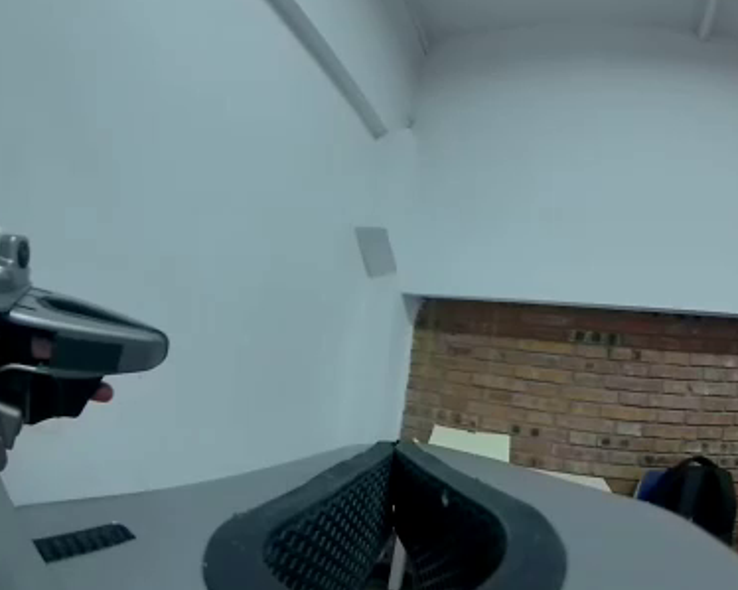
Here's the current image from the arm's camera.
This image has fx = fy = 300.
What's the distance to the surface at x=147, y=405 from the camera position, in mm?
It's roughly 576 mm from the lens.
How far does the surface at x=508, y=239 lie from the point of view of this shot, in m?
I'd say 1.116 m.
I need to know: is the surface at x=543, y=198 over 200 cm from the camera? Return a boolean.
False
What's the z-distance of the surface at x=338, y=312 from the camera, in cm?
117.5 cm.
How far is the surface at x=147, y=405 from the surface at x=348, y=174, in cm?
About 104.4 cm.
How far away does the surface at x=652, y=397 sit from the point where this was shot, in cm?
83.2 cm, roughly.
